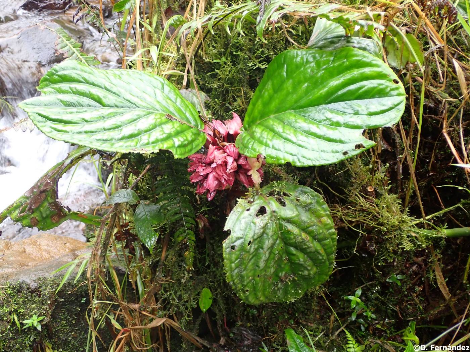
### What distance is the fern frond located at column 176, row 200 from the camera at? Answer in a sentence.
The camera is separated from the fern frond located at column 176, row 200 by 36.6 centimetres.

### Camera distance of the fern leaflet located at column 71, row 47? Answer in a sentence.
The fern leaflet located at column 71, row 47 lies at roughly 42.3 centimetres from the camera.

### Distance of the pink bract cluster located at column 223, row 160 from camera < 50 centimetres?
yep

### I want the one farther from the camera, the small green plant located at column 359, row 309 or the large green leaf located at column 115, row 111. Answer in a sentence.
Between the small green plant located at column 359, row 309 and the large green leaf located at column 115, row 111, the more distant from the lens is the small green plant.

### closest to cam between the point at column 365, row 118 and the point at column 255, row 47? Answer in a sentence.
Comparing how far the point at column 365, row 118 and the point at column 255, row 47 are from the camera, the nearer is the point at column 365, row 118.

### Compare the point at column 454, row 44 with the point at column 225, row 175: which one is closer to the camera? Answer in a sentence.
Of the two, the point at column 454, row 44 and the point at column 225, row 175, the one nearest the camera is the point at column 225, row 175.

